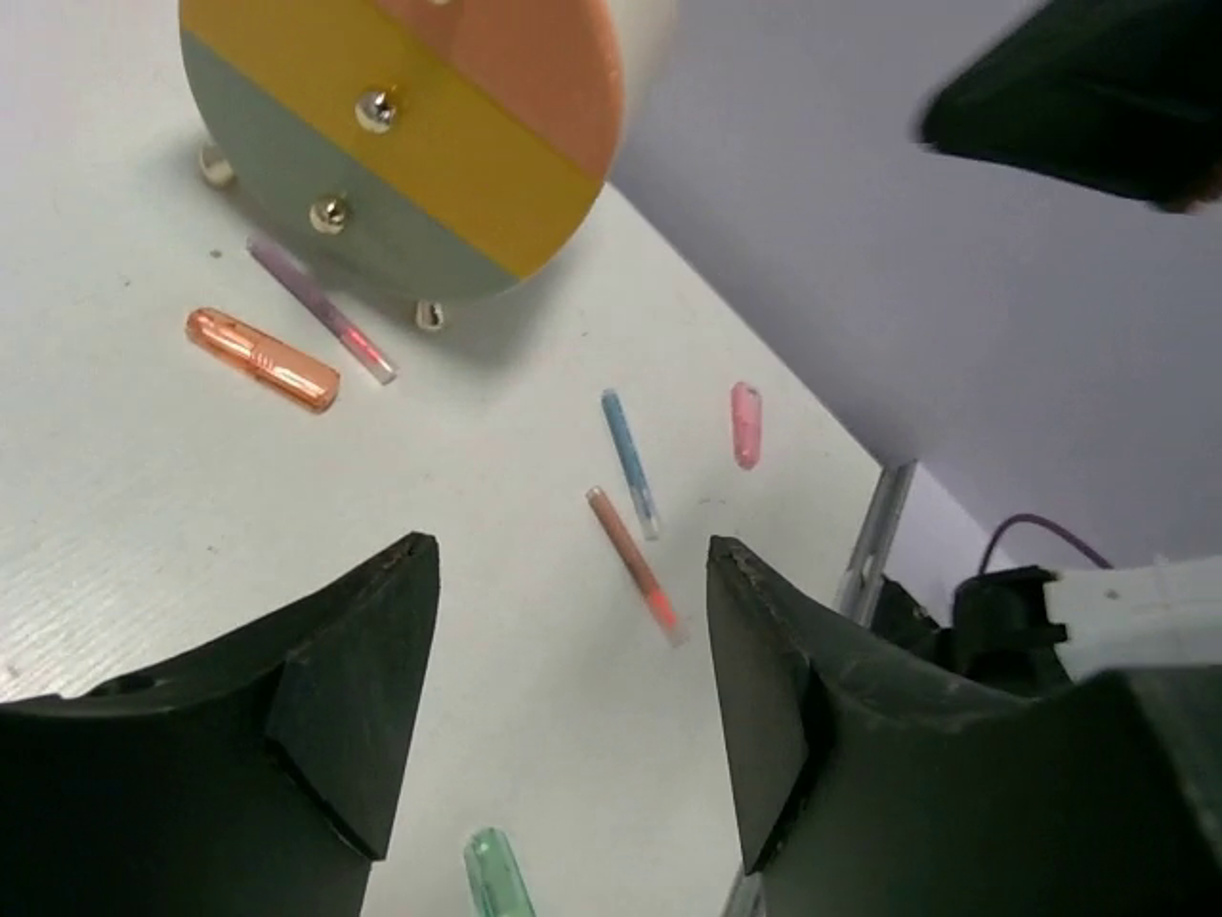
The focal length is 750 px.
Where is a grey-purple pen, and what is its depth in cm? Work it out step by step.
Location: (273, 258)
Endpoints: (252, 236), (395, 380)
Size in pixels = sqrt((395 - 252)^2 + (380 - 236)^2) = 203 px
Physical size ≈ 12.5 cm
Depth = focal length * physical size / size in pixels = 750 * 12.5 / 203 = 46.2 cm
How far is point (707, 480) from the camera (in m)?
0.598
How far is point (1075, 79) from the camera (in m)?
0.197
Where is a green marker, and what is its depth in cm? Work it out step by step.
Location: (499, 889)
Endpoints: (471, 885), (518, 869)
Size in pixels = sqrt((518 - 471)^2 + (885 - 869)^2) = 50 px
Physical size ≈ 2.4 cm
Depth = focal length * physical size / size in pixels = 750 * 2.4 / 50 = 36.0 cm
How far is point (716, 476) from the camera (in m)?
0.607
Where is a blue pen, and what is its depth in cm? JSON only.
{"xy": [642, 497], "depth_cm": 54.3}
